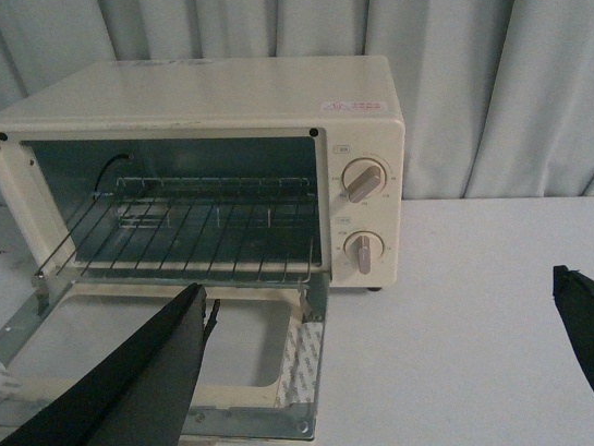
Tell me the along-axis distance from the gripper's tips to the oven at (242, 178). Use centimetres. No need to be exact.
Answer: Roughly 38 cm.
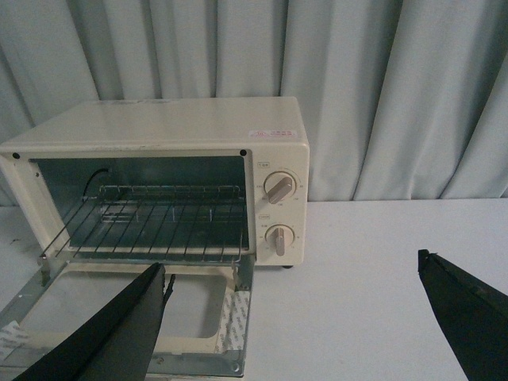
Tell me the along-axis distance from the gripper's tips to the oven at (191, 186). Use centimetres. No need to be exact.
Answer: Roughly 38 cm.
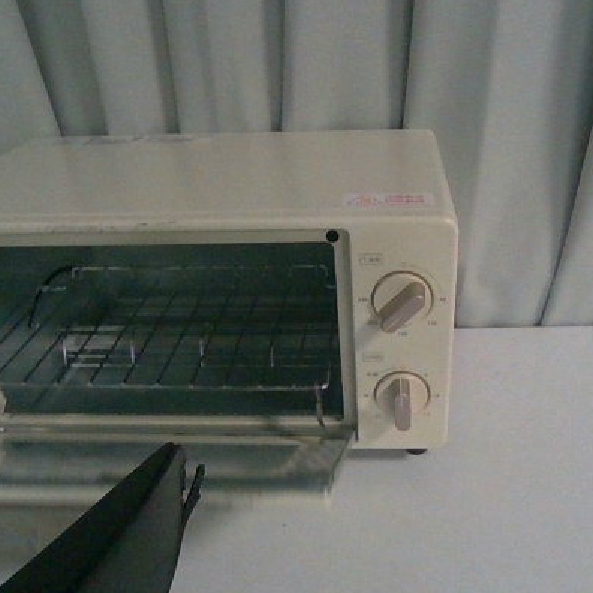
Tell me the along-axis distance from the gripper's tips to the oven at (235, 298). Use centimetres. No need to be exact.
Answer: Roughly 38 cm.
